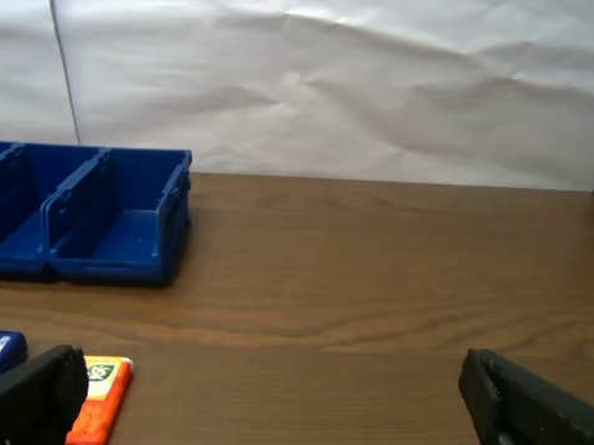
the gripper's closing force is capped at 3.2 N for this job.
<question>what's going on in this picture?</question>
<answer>a gripper's two dark fingers reach in over a wooden table with two blue bins at the left, an orange packet and part of a dark blue item near the left finger, and a white sheet behind.</answer>
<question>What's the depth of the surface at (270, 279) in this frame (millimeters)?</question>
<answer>395 mm</answer>
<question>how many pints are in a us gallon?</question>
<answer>8 pints</answer>
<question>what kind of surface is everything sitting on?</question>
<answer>it's all on a brown wood-grain tabletop.</answer>
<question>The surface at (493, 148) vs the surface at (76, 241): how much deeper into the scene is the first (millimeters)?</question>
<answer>220 mm</answer>
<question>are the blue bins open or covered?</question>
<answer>they're open, with no lids on them.</answer>
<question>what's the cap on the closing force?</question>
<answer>the closing force is capped at 3.2 N.</answer>
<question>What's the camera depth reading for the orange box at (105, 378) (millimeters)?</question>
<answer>263 mm</answer>
